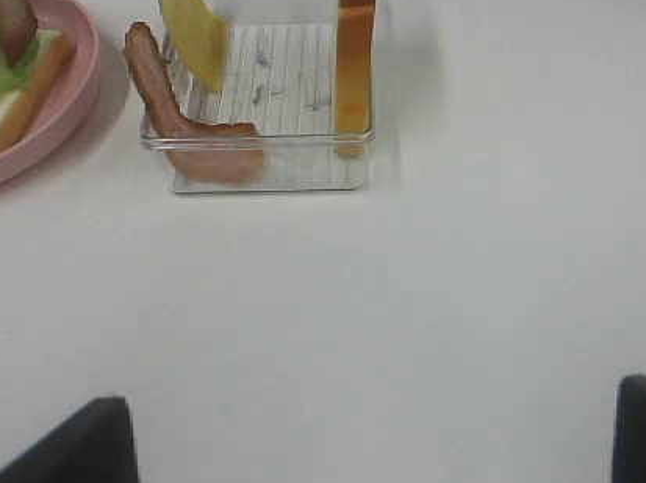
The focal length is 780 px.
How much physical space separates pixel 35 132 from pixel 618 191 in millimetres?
351

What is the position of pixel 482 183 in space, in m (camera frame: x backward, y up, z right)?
(-0.471, 0.035, 0.097)

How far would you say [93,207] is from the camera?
0.48 metres

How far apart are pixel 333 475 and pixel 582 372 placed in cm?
13.3

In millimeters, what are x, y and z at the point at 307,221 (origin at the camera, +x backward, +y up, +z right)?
(-461, 12, -9)

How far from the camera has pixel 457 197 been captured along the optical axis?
465 millimetres

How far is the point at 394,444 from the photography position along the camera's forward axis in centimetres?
36.6

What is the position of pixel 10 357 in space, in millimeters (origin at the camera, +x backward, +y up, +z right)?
(-414, -59, -160)

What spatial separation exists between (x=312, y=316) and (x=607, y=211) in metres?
0.18

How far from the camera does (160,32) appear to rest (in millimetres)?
589

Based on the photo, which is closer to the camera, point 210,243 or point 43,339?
point 43,339

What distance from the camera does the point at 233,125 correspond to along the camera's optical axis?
492mm

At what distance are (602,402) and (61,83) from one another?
402 mm

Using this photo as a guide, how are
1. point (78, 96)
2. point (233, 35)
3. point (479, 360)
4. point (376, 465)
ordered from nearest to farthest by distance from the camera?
point (376, 465) < point (479, 360) < point (78, 96) < point (233, 35)

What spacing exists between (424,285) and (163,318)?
142mm

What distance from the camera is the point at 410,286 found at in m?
0.42

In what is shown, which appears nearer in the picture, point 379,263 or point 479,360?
point 479,360

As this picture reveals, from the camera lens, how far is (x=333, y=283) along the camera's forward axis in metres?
0.43

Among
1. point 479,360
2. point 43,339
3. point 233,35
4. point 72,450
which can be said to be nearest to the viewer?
point 72,450

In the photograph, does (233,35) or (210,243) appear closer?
(210,243)

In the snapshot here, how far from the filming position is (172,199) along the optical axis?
479 millimetres

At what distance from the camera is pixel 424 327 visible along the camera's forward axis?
40.7 centimetres

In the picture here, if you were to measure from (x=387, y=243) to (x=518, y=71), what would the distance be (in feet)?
0.59
